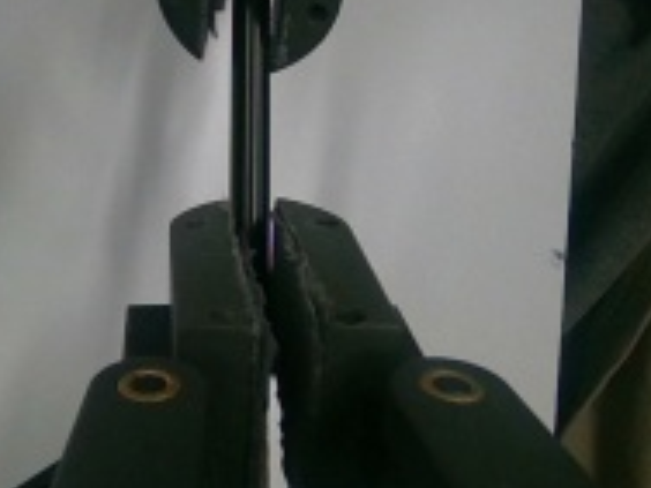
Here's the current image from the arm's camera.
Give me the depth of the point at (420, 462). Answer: Approximately 6.7cm
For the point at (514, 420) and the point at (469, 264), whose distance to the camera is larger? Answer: The point at (469, 264)
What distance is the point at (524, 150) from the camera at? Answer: Approximately 17.3cm
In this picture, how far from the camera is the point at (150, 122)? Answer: Approximately 15.8cm
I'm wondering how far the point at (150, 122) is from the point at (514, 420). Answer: Approximately 11.0cm
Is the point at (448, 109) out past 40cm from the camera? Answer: No
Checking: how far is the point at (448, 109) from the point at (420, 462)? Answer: Approximately 11.6cm
